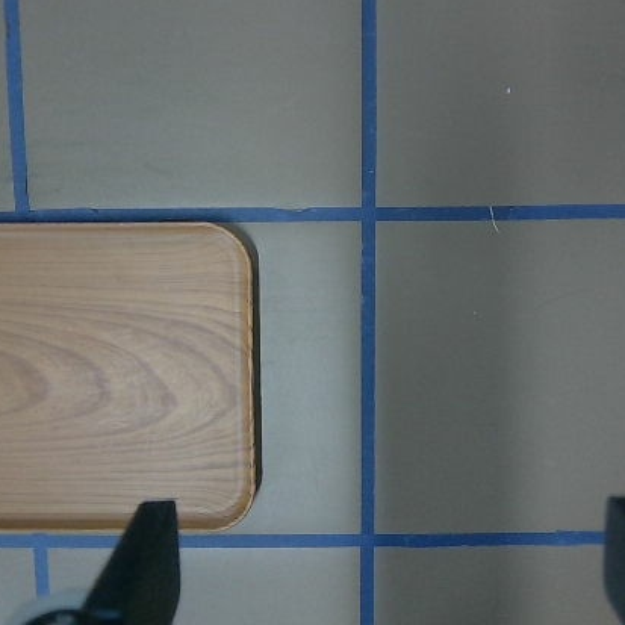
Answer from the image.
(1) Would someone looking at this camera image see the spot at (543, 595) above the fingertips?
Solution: No.
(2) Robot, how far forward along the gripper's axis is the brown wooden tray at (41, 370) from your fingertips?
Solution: Roughly 33.6 cm.
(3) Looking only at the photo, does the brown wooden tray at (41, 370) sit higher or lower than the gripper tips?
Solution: In the photo, the brown wooden tray at (41, 370) appears higher than the gripper tips.
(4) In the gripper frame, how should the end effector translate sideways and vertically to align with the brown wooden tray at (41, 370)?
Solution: It's 22.3 cm left and 5.7 cm down.
